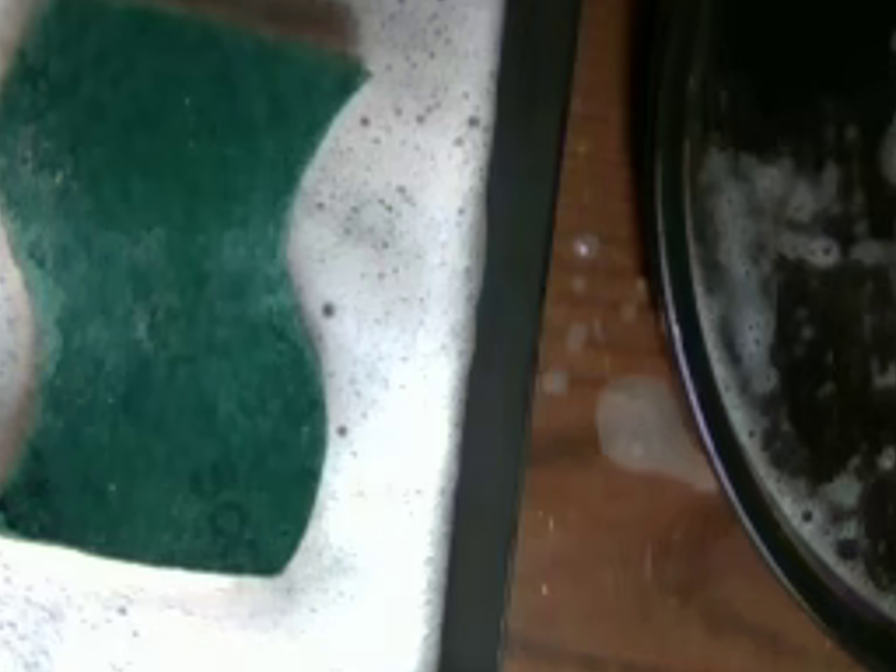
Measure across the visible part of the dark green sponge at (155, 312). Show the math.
Physical span ≈ 11.4 cm
Edge pixels: (130, 559), (186, 16)
Span in the image = √((186 - 130)² + (559 - 16)²) = 546 px
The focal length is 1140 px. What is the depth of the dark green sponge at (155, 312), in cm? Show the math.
Depth = focal length × physical span / span in the image = 1140 × 11.4 / 546 = 23.8 cm
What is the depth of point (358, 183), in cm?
25.5
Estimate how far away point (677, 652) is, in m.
0.316
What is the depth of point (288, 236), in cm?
24.9
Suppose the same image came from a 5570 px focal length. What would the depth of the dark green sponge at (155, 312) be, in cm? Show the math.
Depth = focal length × physical span / span in the image = 5570 × 11.4 / 546 = 116.3 cm
